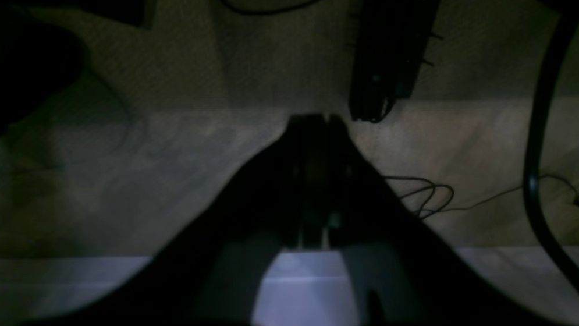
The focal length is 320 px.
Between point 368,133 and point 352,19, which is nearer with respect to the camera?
point 352,19

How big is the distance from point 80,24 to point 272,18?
0.085 m

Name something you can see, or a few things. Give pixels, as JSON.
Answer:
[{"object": "black power strip", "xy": [392, 42]}]

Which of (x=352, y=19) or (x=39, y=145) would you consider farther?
(x=39, y=145)

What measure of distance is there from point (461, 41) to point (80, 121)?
20.7cm

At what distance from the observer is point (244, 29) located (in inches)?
5.50

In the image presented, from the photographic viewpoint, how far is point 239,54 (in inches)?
5.85

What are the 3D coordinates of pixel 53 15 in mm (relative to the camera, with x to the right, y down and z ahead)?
(-102, -64, 141)

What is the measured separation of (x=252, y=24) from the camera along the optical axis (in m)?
0.138

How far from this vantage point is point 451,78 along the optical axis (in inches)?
6.39

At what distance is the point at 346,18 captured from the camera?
133 millimetres

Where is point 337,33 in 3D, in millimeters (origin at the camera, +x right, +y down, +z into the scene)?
(22, -57, 138)

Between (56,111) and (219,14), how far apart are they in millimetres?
111

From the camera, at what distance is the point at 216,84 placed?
6.32 inches

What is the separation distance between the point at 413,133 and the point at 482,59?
5.4 cm

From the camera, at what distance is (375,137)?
19.2cm

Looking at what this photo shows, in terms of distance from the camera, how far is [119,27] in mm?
141
